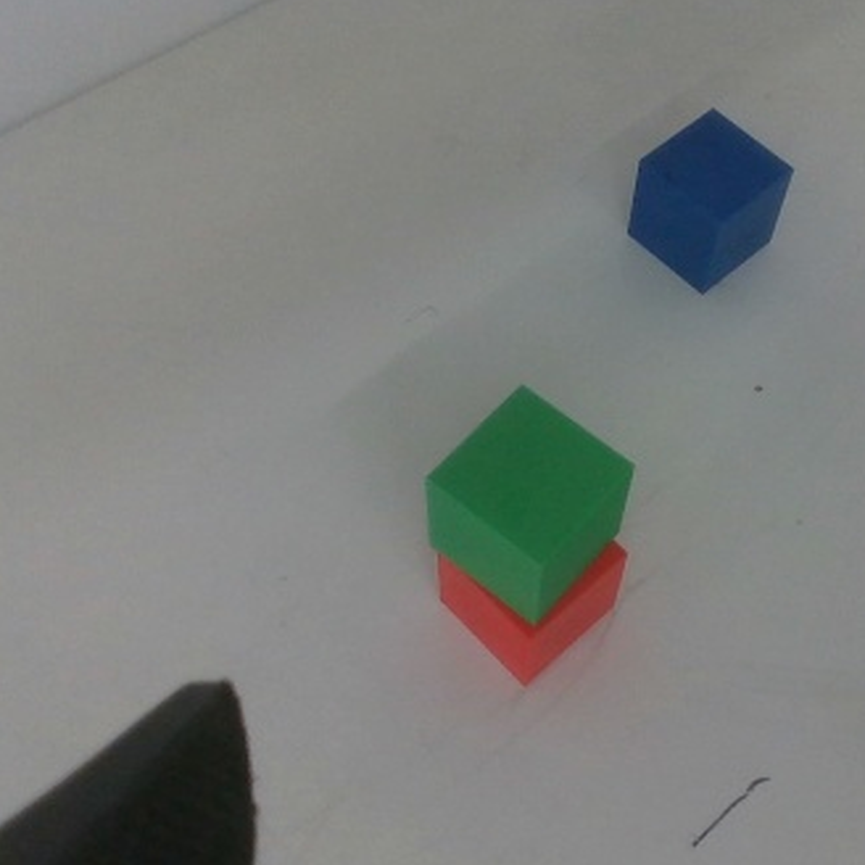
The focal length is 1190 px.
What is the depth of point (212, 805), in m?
0.106
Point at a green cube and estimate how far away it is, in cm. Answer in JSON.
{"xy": [526, 489], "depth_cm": 38.1}
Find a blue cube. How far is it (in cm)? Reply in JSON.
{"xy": [708, 180], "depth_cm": 55.0}
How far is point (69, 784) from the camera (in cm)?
9.5
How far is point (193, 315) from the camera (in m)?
0.564
